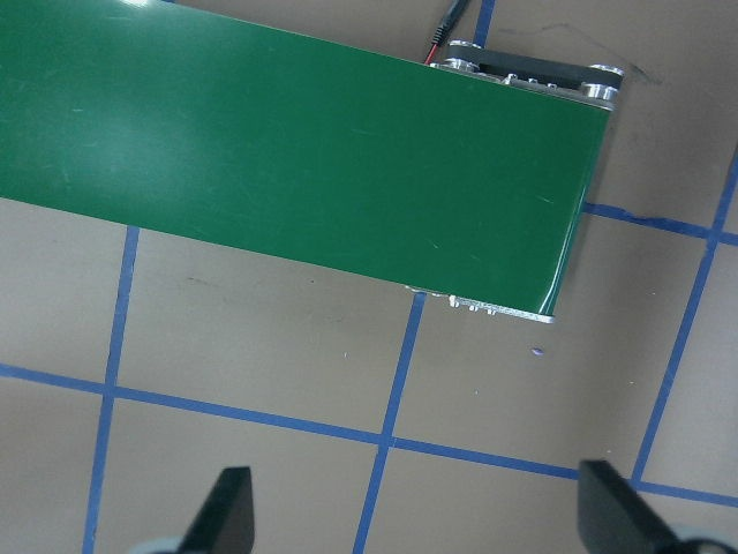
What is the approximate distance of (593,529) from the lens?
0.136 m

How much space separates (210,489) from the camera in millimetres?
486

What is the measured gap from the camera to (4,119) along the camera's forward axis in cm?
35.9

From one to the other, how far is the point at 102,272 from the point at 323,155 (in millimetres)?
222

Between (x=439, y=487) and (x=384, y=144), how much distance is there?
0.318 metres

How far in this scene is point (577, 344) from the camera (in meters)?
0.477

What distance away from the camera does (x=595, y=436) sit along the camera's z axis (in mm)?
494

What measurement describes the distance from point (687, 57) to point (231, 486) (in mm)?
483

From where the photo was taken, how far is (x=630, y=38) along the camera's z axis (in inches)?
17.02

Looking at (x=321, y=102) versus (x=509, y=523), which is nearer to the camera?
(x=321, y=102)

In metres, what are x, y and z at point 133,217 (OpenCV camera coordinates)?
(-0.167, -0.041, 0.369)

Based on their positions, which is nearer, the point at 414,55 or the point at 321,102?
the point at 321,102

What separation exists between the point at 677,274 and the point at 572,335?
0.106 metres

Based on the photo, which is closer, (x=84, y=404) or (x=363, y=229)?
(x=363, y=229)

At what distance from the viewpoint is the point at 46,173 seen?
36.4 cm

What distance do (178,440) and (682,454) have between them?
467 millimetres

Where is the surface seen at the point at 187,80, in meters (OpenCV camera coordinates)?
(-0.127, -0.133, 0.362)

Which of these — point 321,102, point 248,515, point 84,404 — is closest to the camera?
point 248,515

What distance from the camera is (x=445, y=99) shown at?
0.369 metres

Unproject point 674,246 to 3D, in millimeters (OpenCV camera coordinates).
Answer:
(262, -26, 465)

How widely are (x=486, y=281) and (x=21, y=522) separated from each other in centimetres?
47.1

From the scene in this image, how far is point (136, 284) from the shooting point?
1.475 feet

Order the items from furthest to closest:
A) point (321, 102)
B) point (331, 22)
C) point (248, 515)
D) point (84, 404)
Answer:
point (84, 404) → point (331, 22) → point (321, 102) → point (248, 515)
